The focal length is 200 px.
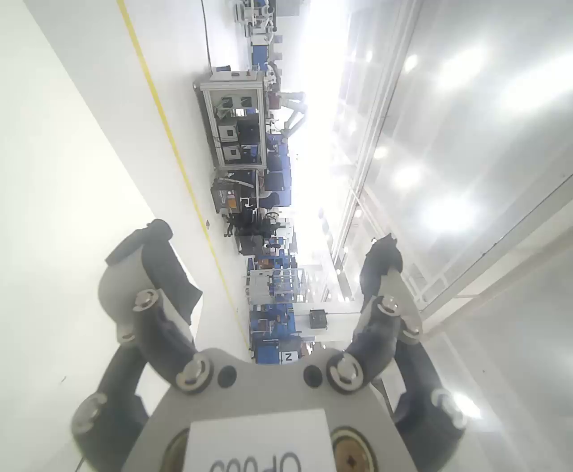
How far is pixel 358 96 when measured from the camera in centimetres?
619.7

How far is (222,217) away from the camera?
373.8 centimetres

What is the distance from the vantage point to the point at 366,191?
6.736 m

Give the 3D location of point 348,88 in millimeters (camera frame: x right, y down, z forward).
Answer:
(2300, -4618, 6306)

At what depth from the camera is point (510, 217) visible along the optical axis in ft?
10.624

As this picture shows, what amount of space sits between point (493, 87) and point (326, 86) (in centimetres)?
424.7

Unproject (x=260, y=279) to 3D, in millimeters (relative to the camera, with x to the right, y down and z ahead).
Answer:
(-446, 1355, 5963)

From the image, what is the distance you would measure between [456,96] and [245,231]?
4900 millimetres

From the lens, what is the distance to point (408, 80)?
15.722 feet

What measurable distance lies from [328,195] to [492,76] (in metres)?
4.556

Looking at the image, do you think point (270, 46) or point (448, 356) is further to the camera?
point (270, 46)

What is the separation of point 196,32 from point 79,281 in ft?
12.392

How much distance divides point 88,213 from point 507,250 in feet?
16.072

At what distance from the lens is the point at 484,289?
383.5cm

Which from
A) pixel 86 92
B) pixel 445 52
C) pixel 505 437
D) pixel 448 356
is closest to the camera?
pixel 86 92

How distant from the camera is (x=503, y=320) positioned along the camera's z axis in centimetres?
352.1

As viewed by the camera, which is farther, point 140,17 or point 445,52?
point 445,52

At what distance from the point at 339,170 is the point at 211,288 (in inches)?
230.42

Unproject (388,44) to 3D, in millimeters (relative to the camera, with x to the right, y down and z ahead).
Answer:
(2737, -4588, 4830)

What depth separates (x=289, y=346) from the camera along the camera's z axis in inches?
241.23

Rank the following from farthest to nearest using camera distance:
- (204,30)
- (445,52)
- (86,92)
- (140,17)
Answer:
1. (445,52)
2. (204,30)
3. (140,17)
4. (86,92)

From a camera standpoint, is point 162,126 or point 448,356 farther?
point 448,356

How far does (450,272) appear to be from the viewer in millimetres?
4351
